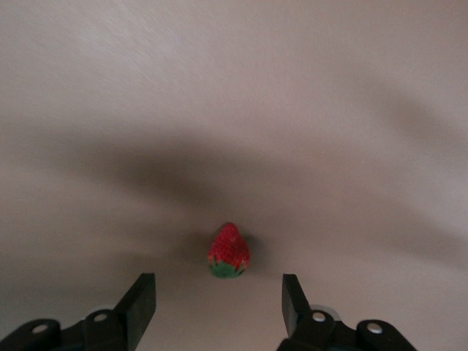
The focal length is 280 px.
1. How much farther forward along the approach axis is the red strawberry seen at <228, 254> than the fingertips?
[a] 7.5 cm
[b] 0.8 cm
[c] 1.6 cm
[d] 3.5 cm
d
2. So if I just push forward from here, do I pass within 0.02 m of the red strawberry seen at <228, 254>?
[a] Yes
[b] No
a
